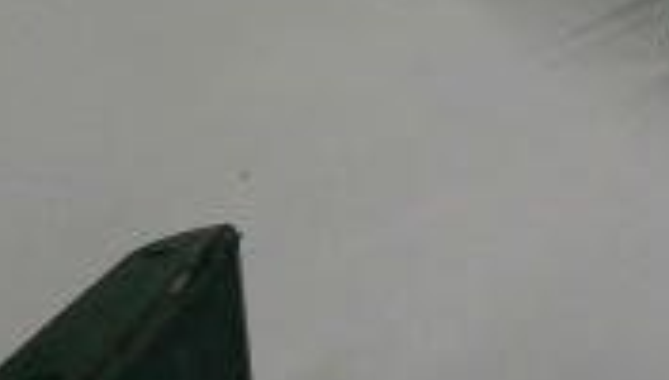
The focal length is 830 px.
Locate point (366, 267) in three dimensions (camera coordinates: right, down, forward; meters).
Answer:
(0.008, 0.018, 0.188)

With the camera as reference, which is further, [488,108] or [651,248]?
[488,108]

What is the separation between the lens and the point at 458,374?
0.534ft

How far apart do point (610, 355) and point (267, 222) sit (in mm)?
87

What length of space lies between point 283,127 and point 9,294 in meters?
0.08

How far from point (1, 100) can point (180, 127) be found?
56 mm

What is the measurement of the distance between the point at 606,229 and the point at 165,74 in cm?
14.1

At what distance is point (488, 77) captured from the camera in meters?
0.24

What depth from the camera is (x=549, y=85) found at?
0.24 metres

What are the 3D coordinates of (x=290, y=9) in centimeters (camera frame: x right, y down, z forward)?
(-1.3, -6.0, 28.5)

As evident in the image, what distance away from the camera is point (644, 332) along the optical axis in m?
0.17

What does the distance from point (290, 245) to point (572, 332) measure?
0.07 m

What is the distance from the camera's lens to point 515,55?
25.3cm

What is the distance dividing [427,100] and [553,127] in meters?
0.04

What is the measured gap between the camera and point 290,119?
0.24 m

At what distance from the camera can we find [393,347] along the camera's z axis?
6.68 inches

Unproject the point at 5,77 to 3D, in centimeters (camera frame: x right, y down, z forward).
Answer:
(-9.5, -3.3, 26.6)

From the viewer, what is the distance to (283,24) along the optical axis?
10.92 inches

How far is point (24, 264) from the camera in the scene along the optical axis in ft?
0.66
